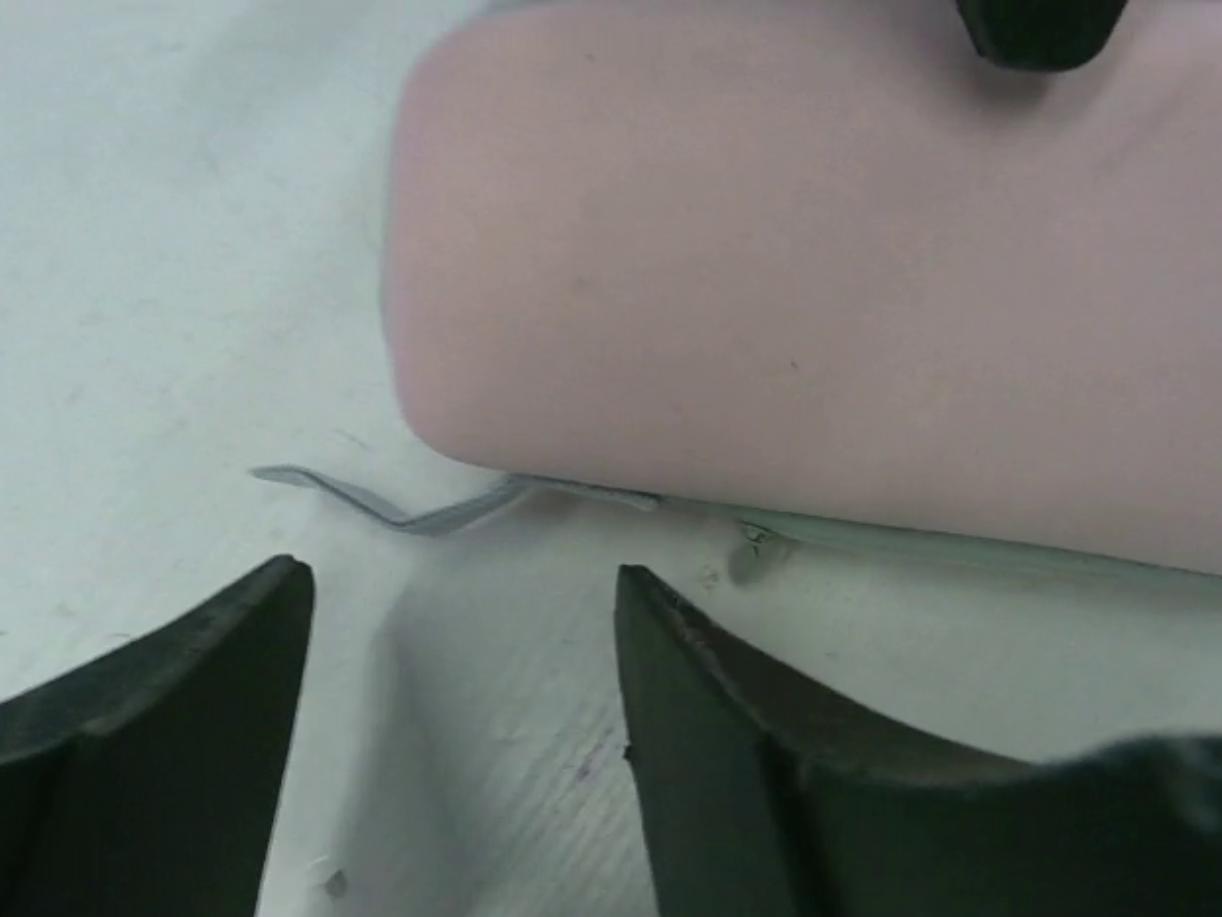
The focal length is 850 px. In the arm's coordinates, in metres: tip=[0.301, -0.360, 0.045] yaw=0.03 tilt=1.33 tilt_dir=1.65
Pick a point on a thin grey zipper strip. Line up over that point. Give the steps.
Thin grey zipper strip: pixel (445, 518)
Going straight down, the gripper lands at: (494, 626)
Offset right in the image ≈ -0.010 m
Offset up in the image ≈ 0.024 m
Image right, in the arm's axes = (cos(yaw), sin(yaw)) = (cos(0.03), sin(0.03)) = (1.000, 0.030)
Image up, in the arm's axes = (-sin(yaw), cos(yaw)) = (-0.030, 1.000)
Move = offset right * image right + offset up * image up = -0.010 * (1.000, 0.030) + 0.024 * (-0.030, 1.000) = (-0.011, 0.024) m
Target = tip + move = (0.301, -0.360) + (-0.011, 0.024) = (0.290, -0.336) m
Distance to move = sqrt((-0.011)^2 + 0.024^2) = 0.026 m
Lined up to begin with (within 0.02 m)? 0.026 >= 0.02, so no
